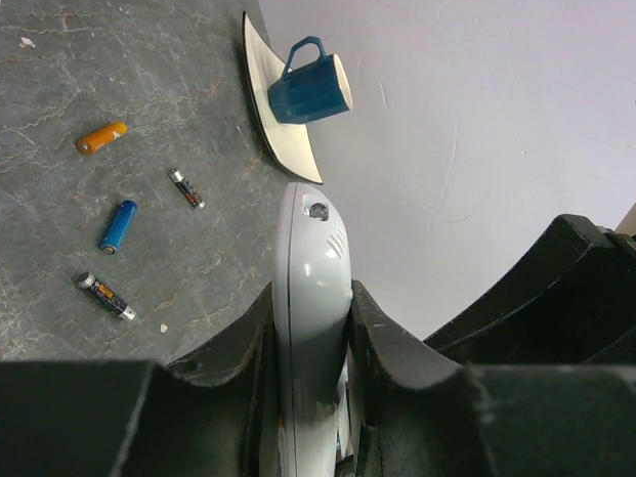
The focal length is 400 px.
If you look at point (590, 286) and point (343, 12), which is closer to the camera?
point (590, 286)

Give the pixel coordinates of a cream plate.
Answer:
(281, 147)

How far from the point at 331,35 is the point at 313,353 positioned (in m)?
0.717

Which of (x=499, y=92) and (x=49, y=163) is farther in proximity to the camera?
(x=499, y=92)

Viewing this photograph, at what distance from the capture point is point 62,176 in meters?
0.246

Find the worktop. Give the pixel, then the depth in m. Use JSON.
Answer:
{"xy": [50, 77], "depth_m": 0.255}

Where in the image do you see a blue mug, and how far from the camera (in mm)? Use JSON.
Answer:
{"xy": [307, 84], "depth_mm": 573}

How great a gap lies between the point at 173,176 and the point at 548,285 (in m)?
0.297

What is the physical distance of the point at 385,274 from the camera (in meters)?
0.763

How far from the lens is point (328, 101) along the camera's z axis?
57.2cm

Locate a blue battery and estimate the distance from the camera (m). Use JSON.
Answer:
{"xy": [119, 225], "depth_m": 0.268}

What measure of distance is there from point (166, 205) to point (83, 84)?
103 mm

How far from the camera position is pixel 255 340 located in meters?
0.091

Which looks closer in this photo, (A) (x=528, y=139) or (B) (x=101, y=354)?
(B) (x=101, y=354)

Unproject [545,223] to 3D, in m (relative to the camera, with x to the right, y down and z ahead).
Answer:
(0.389, -0.025, 0.678)

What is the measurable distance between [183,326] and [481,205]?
1.844ft

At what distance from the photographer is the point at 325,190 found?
0.758m

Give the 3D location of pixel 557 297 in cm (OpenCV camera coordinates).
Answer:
(8.6, 2.1, 14.2)

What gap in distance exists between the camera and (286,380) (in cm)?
11.0

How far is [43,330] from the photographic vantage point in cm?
21.2

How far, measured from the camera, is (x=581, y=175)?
0.651m

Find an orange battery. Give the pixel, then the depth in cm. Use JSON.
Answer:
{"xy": [101, 136], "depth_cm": 27.0}
